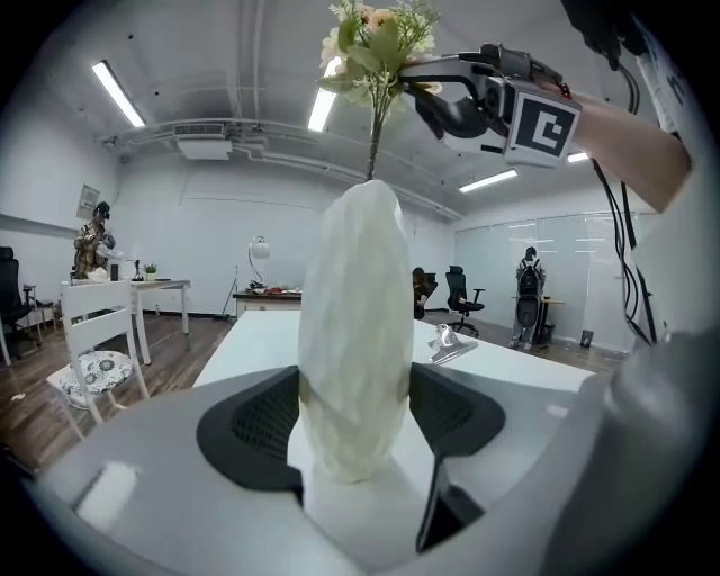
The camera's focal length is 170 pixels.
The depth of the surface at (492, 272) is 140 in.
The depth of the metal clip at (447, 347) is 13 in.
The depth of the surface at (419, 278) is 98 in.
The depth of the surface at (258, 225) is 105 in.
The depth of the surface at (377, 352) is 3 in.
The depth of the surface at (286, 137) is 86 in.
